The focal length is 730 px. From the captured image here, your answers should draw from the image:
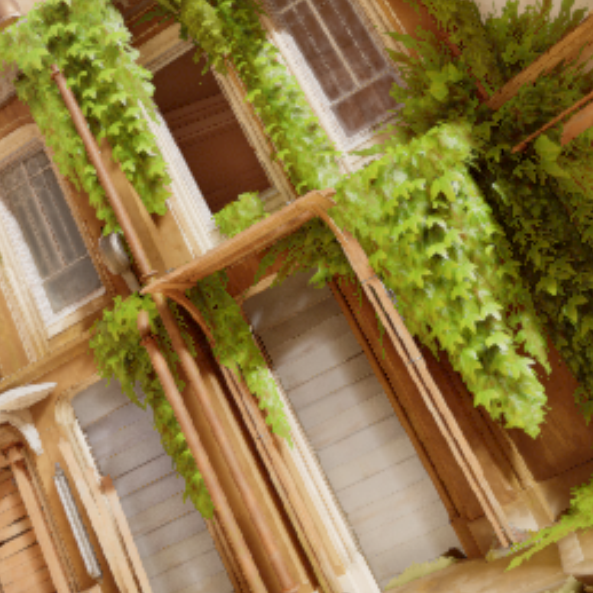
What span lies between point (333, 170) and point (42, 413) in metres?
5.43

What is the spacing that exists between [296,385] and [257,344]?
0.74 meters

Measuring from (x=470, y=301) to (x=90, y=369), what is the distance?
528 cm

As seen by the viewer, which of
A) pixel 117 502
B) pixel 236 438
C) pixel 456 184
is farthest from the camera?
pixel 117 502

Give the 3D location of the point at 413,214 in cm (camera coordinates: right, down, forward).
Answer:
(139, -105, 904)

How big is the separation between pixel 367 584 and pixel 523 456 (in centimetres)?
243

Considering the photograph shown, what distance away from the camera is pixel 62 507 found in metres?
10.5

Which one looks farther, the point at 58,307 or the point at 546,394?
the point at 58,307

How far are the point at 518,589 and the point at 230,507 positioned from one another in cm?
357

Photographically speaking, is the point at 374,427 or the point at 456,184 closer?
the point at 456,184

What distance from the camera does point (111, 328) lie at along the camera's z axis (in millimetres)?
10008

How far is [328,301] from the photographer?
983 centimetres

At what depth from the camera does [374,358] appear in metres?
9.59

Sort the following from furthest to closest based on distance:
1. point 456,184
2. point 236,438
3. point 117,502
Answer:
point 117,502, point 236,438, point 456,184

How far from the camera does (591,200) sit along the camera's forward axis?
8470 mm

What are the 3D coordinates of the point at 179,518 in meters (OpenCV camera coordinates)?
(-1.64, 2.93, 10.36)

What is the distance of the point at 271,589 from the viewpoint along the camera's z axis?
9543mm

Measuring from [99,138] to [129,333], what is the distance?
276 centimetres

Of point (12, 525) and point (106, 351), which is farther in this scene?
point (12, 525)

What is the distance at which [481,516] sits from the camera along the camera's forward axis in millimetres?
9109

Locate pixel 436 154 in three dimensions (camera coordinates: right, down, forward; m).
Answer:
(1.66, -1.76, 8.92)

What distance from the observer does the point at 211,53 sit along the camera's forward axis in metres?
9.99

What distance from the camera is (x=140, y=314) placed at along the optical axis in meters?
9.59
